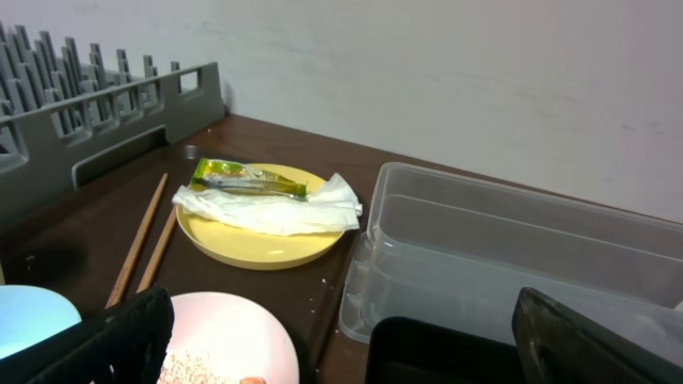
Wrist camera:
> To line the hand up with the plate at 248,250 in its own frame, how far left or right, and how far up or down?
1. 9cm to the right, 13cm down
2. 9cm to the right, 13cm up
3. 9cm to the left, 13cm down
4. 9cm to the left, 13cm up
3. 9cm to the left, 13cm down
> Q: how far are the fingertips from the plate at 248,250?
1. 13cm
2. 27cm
2. 27cm
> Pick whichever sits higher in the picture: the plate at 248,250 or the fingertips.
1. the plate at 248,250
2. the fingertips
1. the plate at 248,250
